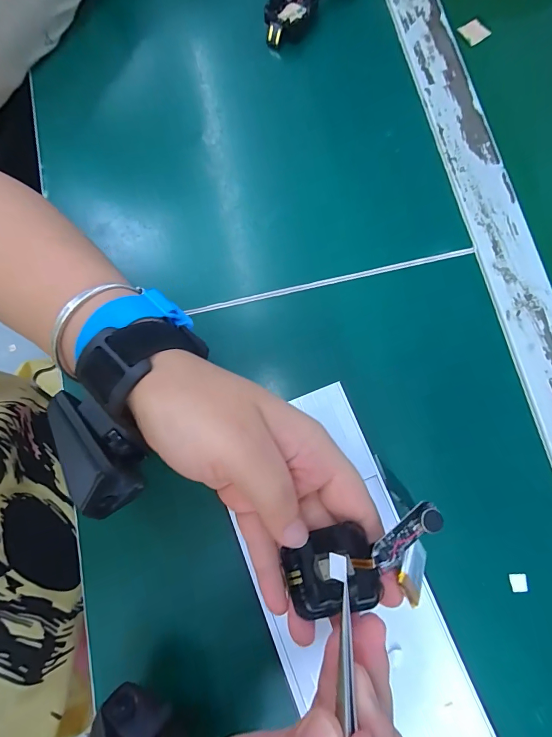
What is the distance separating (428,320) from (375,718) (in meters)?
0.217

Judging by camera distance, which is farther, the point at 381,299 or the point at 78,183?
the point at 78,183

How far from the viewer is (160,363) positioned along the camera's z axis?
0.517 ft

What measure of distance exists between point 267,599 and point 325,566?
33 mm

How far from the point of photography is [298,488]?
6.29 inches

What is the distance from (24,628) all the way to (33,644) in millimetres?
10

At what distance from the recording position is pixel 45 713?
202 millimetres

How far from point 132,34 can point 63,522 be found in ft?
1.397

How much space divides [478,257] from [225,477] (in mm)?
230

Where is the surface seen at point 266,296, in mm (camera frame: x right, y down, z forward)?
(-7, -51, 249)

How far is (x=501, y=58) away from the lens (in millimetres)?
297

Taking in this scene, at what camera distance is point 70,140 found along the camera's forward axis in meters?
0.394

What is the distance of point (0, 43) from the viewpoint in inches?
10.55

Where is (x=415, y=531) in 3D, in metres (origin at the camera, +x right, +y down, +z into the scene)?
(0.057, 0.067, 0.145)

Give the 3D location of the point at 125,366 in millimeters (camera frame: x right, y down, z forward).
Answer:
(-66, -1, 154)

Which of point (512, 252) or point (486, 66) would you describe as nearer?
point (512, 252)

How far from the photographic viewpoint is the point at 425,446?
257 millimetres

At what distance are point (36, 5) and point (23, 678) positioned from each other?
449 millimetres

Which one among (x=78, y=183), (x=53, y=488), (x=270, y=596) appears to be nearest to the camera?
(x=270, y=596)

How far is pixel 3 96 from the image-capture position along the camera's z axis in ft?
0.955

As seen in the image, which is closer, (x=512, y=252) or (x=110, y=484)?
(x=110, y=484)

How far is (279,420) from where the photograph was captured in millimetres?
149

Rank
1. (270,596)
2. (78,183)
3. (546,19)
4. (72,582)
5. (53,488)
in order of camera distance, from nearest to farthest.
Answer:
1. (270,596)
2. (72,582)
3. (53,488)
4. (546,19)
5. (78,183)
